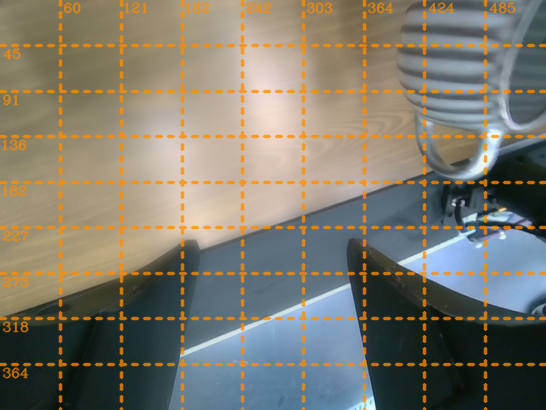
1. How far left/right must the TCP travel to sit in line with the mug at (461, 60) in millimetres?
right by 97 millimeters
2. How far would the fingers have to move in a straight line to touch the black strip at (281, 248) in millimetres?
about 198 millimeters
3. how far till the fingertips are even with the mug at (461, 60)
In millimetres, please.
about 83 millimeters
